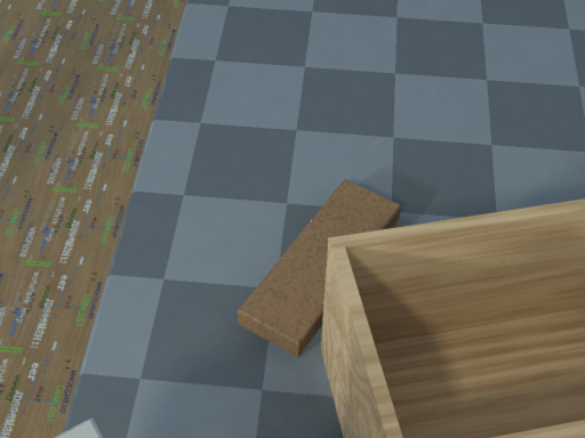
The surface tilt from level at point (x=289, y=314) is 0 degrees.
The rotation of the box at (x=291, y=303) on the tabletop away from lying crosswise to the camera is 57 degrees.
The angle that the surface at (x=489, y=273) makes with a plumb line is 0 degrees.
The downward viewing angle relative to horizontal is 51 degrees.
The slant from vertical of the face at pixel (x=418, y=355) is 90 degrees.
